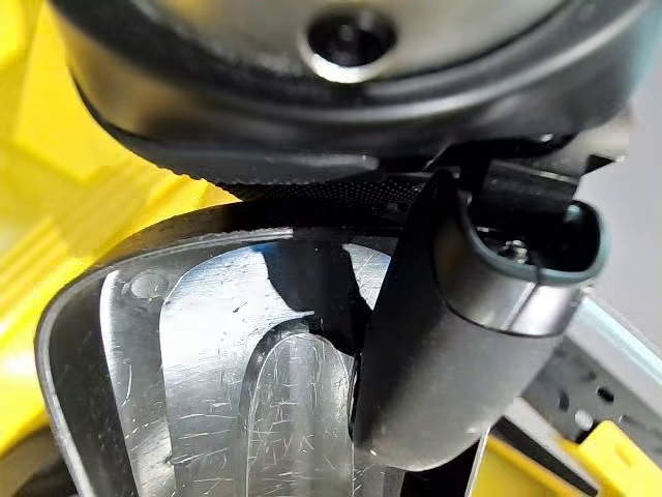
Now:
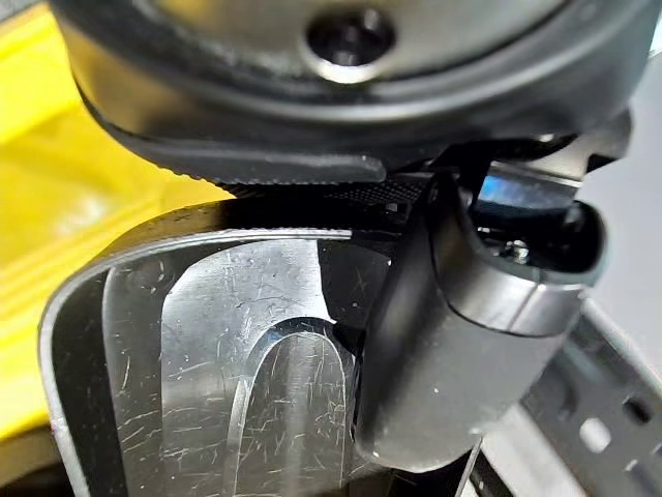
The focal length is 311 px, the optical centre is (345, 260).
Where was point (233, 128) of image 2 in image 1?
on the gripper
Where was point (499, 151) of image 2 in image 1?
on the gripper
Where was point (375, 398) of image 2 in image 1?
on the gripper
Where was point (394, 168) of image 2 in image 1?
on the gripper
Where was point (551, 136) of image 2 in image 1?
on the gripper
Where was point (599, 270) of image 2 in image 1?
on the gripper
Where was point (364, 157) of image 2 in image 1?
on the gripper
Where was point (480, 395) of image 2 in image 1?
on the gripper
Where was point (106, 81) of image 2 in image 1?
on the gripper
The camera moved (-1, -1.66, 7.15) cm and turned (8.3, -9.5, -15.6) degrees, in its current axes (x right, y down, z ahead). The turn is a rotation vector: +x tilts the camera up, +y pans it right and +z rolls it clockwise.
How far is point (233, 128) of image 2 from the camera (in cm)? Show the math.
Match in image 1: it moves with the camera, so can't triangulate
Depth ≈ 5.0 cm
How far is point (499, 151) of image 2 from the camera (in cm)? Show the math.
Match in image 1: it moves with the camera, so can't triangulate
Depth ≈ 5.3 cm
